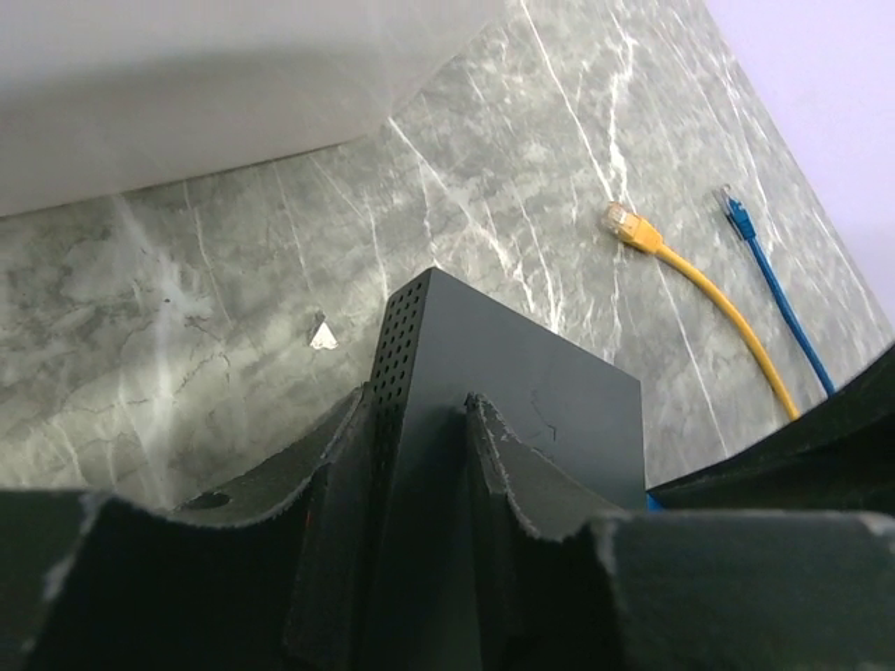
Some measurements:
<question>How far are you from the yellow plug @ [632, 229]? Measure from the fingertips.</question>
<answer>Around 7.2 inches</answer>
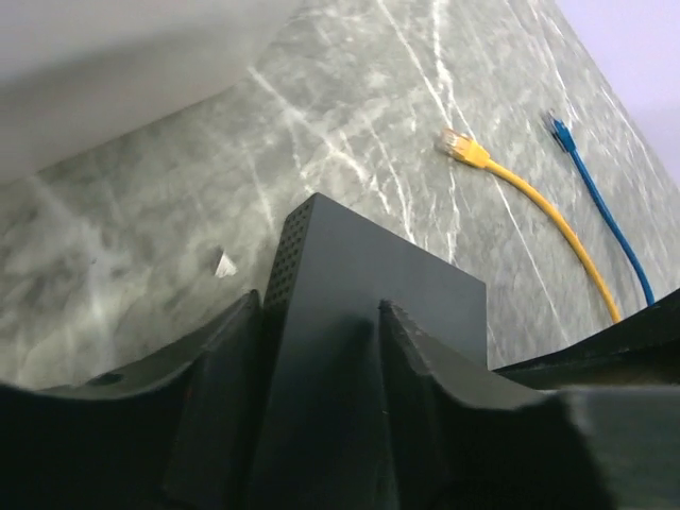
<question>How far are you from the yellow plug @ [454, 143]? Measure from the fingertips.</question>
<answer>Around 6.8 inches</answer>
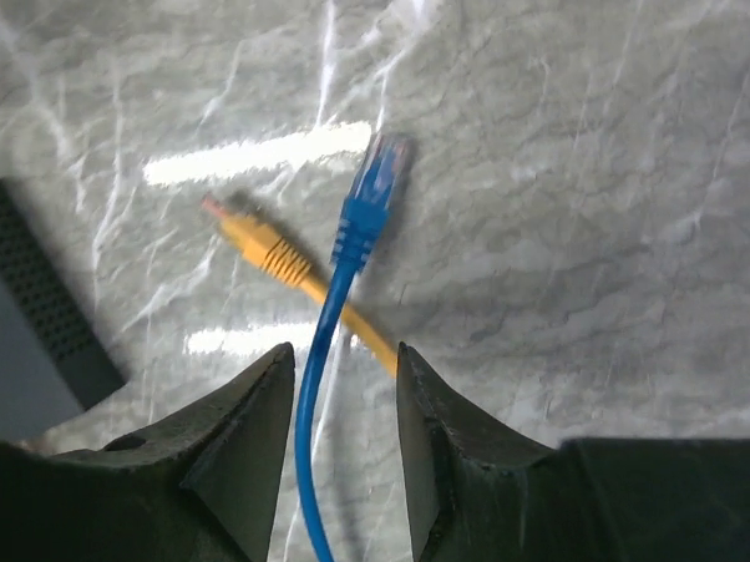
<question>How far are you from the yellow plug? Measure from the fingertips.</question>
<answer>Around 1.9 inches</answer>
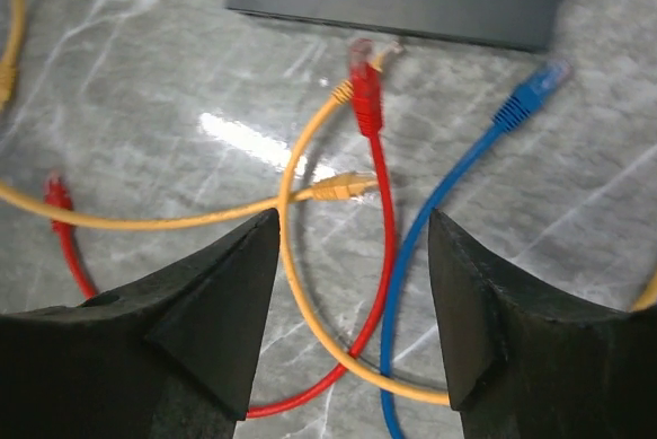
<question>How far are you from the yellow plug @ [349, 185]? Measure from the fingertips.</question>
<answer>Around 3.3 inches</answer>
